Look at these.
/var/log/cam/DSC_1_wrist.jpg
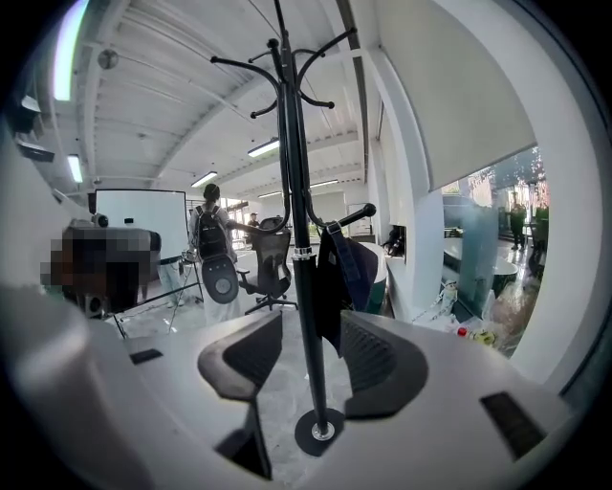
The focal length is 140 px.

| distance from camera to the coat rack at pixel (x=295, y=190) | 0.28 metres |
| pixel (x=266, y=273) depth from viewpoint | 1.47 metres |
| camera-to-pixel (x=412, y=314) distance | 0.75 metres |
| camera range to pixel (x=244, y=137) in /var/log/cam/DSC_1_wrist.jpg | 2.36 metres |
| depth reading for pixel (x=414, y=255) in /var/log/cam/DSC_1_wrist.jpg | 0.81 metres |
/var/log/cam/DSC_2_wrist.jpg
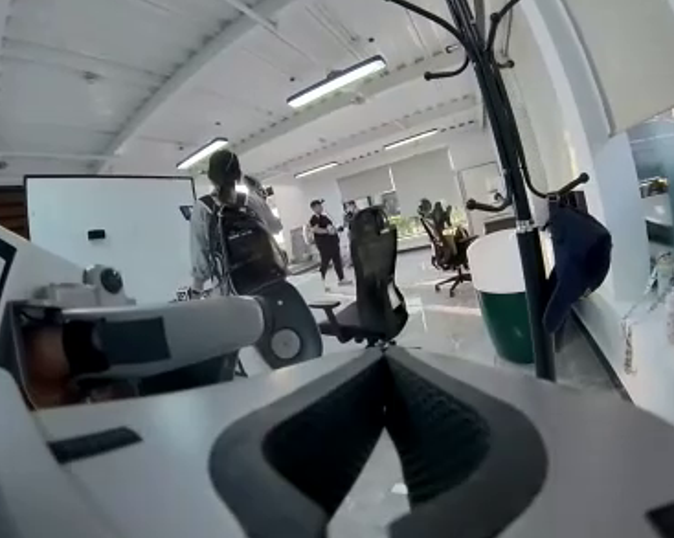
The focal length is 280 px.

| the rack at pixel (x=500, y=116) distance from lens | 0.45 metres |
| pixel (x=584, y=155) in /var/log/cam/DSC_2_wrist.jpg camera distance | 0.88 metres |
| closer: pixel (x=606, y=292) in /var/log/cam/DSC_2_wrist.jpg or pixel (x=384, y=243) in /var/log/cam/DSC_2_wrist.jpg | pixel (x=606, y=292) in /var/log/cam/DSC_2_wrist.jpg |
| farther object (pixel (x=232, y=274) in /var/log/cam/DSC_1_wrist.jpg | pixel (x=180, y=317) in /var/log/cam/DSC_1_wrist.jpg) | pixel (x=180, y=317) in /var/log/cam/DSC_1_wrist.jpg |
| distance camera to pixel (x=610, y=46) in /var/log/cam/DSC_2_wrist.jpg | 0.51 metres |
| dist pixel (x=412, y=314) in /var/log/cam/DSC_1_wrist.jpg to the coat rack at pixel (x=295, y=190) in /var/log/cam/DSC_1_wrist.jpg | 1.02 metres |
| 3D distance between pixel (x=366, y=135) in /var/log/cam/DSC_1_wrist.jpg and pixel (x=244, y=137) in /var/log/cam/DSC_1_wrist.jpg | 2.46 metres |
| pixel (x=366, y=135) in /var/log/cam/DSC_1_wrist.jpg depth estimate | 2.44 metres |
